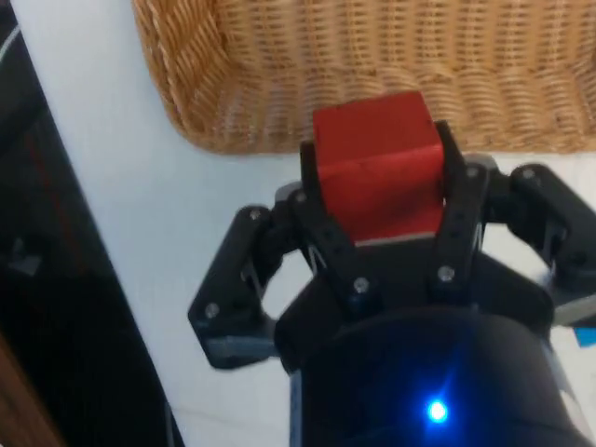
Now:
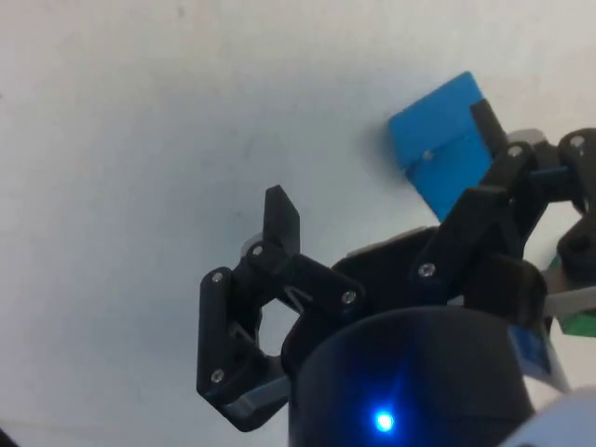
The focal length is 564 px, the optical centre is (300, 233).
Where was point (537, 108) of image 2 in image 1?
out of view
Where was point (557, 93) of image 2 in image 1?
out of view
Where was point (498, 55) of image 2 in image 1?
out of view
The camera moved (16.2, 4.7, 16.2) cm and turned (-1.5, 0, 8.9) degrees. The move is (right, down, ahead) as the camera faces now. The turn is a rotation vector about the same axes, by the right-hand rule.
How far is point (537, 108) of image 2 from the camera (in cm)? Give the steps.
Match in image 1: out of view, so can't triangulate
Depth by eye ~ 32.0 cm
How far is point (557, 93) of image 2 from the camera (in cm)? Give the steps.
Match in image 1: out of view, so can't triangulate
Depth by eye ~ 31.4 cm
